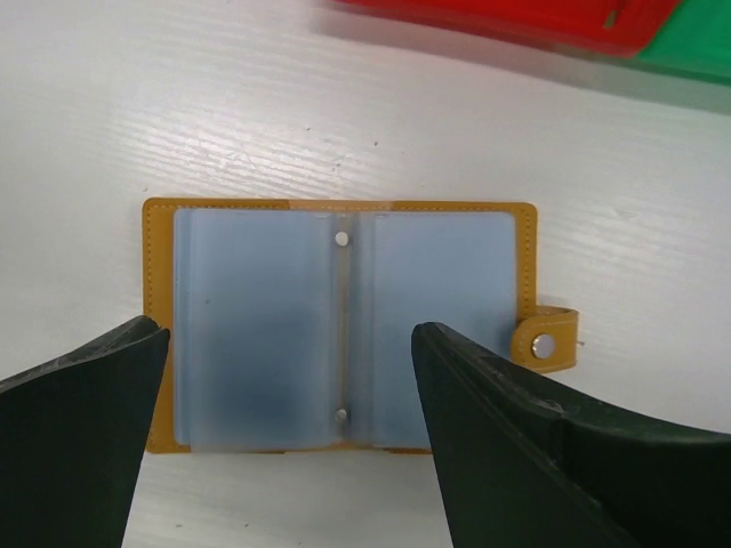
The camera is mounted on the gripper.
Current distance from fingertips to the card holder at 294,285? 52 millimeters.
